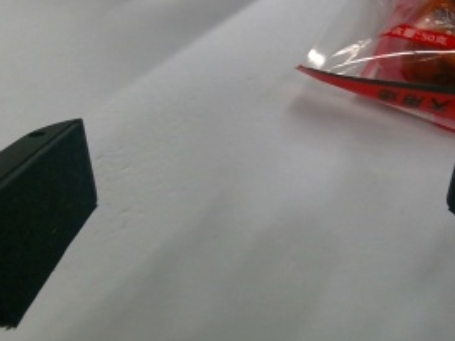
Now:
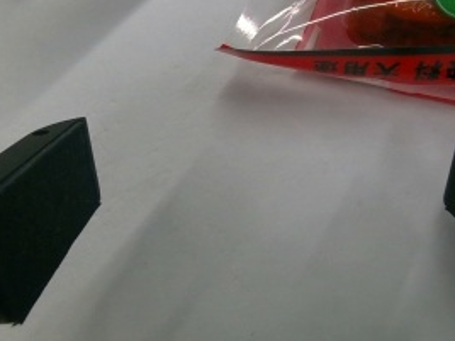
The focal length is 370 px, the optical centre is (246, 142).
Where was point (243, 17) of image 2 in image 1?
[312, 46]
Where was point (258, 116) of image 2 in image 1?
[320, 129]
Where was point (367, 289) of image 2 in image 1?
[404, 283]
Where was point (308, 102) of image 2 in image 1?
[363, 124]
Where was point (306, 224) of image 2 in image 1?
[355, 224]
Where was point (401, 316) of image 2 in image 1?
[432, 309]
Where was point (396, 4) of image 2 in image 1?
[450, 53]
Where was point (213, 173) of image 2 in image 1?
[277, 171]
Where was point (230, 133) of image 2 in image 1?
[294, 139]
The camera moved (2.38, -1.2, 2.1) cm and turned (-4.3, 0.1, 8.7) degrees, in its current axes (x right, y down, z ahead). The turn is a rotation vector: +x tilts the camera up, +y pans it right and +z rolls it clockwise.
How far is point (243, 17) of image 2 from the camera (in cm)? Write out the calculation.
Match in image 1: (312, 46)
Lens distortion: small
Without the rotation = (312, 46) rotated by (4.3, -0.1, -8.7) degrees = (295, 7)
Disparity in x = 295 - 243 = 52 px
Pixels from centre = 295 - 246 = 49 px
Depth = (focal length · move right - pixels from centre · move ahead) / disparity = (370 · 2.38 - 49 · 2.1) / 52 = (880.6 - 102.9) / 52 = 777.7 / 52 = 15.0 cm
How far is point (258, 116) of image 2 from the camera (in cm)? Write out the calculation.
Match in image 1: (320, 129)
Lens distortion: small
Without the rotation = (320, 129) rotated by (4.3, -0.1, -8.7) degrees = (315, 90)
Disparity in x = 315 - 258 = 57 px
Pixels from centre = 315 - 246 = 69 px
Depth = (focal length · move right - pixels from centre · move ahead) / disparity = (370 · 2.38 - 69 · 2.1) / 57 = (880.6 - 144.9) / 57 = 735.7 / 57 = 12.9 cm
